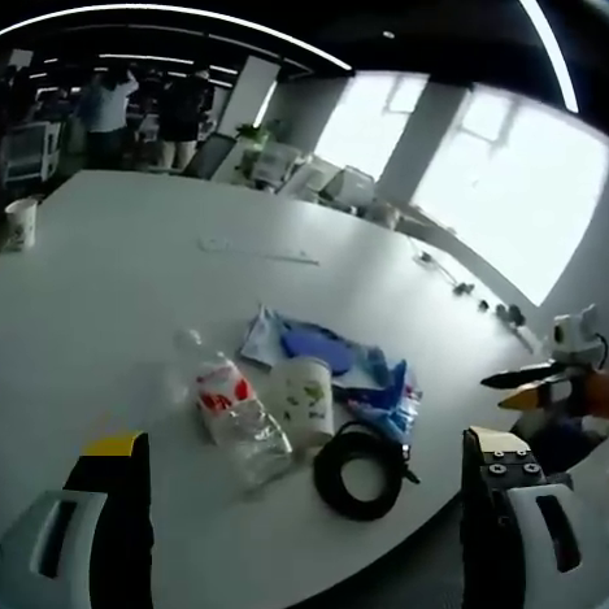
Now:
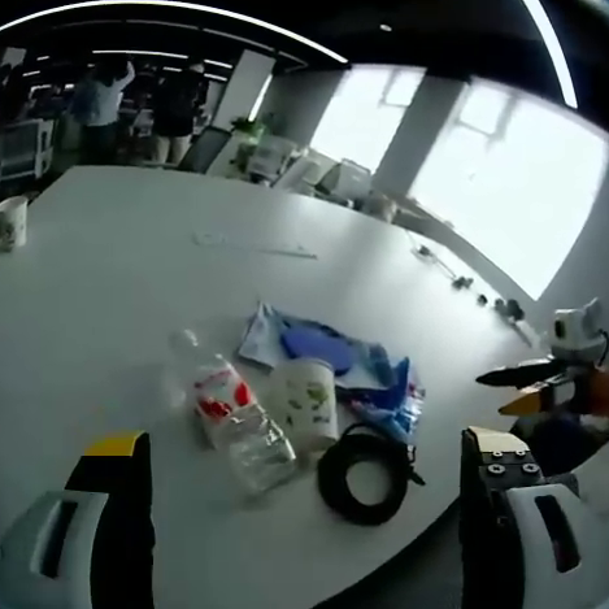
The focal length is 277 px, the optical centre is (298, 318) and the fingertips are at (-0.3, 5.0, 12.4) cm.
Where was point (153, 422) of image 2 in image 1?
[153, 421]
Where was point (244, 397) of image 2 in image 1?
[244, 392]
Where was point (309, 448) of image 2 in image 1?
[306, 444]
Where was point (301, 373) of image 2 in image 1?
[300, 371]
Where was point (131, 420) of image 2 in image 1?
[132, 418]
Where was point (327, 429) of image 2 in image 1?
[323, 424]
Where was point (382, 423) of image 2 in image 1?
[377, 422]
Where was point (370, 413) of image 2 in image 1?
[366, 412]
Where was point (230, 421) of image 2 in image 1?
[229, 415]
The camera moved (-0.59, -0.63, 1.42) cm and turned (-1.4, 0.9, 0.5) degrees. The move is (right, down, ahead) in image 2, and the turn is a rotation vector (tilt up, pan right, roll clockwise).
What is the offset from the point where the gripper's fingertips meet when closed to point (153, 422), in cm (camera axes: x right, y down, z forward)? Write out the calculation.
Match in image 1: (153, 421)
Lens distortion: too large to triangulate
Estimated depth ≈ 22.4 cm
Right of the camera ≈ -13.8 cm
Down from the camera ≈ 9.9 cm
From the fingertips = (right, down, depth) - fingertips = (-13.8, 9.9, 22.4) - (-0.3, 5.0, 12.4) = (-13.5, 4.9, 10.0) cm
Between the fingers? no
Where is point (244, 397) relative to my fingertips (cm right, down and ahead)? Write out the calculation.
Match in image 1: (244, 392)
Lens distortion: too large to triangulate
Estimated depth ≈ 22.6 cm
Right of the camera ≈ -4.6 cm
Down from the camera ≈ 6.8 cm
From the fingertips = (right, down, depth) - fingertips = (-4.6, 6.8, 22.6) - (-0.3, 5.0, 12.4) = (-4.3, 1.8, 10.2) cm
Between the fingers? no
